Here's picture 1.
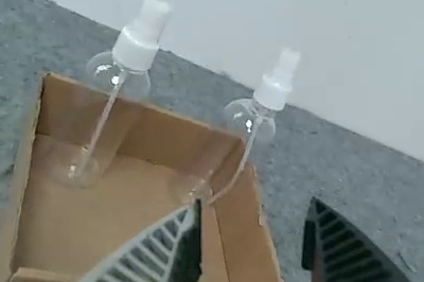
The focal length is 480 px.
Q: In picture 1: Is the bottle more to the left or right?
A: Left.
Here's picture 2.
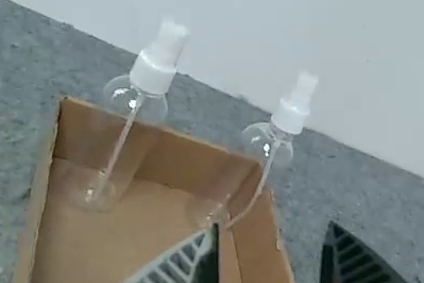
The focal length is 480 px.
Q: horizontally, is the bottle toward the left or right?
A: Left.
